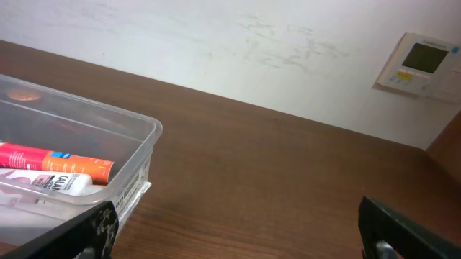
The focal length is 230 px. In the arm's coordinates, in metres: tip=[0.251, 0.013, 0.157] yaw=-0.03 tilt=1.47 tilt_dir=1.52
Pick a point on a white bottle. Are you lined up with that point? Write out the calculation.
White bottle: pixel (53, 182)
Going straight down, the gripper lands: below the picture
Offset right in the picture ≈ -0.156 m
Offset up in the picture ≈ 0.114 m
Picture right, in the arm's axes = (cos(yaw), sin(yaw)) = (cos(-0.03), sin(-0.03)) = (1.000, -0.030)
Picture up, in the arm's axes = (-sin(yaw), cos(yaw)) = (0.030, 1.000)
Move = offset right · picture right + offset up · picture up = -0.156 · (1.000, -0.030) + 0.114 · (0.030, 1.000) = (-0.153, 0.119) m
Goal = tip + move = (0.251, 0.013) + (-0.153, 0.119) = (0.098, 0.132) m
Distance to move = √((-0.153)² + 0.119²) = 0.194 m
Lined up (within 0.02 m)? 0.194 ≥ 0.02, so no
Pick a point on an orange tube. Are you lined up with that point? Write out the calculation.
Orange tube: pixel (57, 161)
Going straight down, the gripper lands: below the picture
Offset right in the picture ≈ -0.173 m
Offset up in the picture ≈ 0.149 m
Picture right, in the arm's axes = (cos(yaw), sin(yaw)) = (cos(-0.03), sin(-0.03)) = (1.000, -0.030)
Picture up, in the arm's axes = (-sin(yaw), cos(yaw)) = (0.030, 1.000)
Move = offset right · picture right + offset up · picture up = -0.173 · (1.000, -0.030) + 0.149 · (0.030, 1.000) = (-0.169, 0.154) m
Goal = tip + move = (0.251, 0.013) + (-0.169, 0.154) = (0.082, 0.167) m
Distance to move = √((-0.169)² + 0.154²) = 0.229 m
Lined up (within 0.02 m)? 0.229 ≥ 0.02, so no
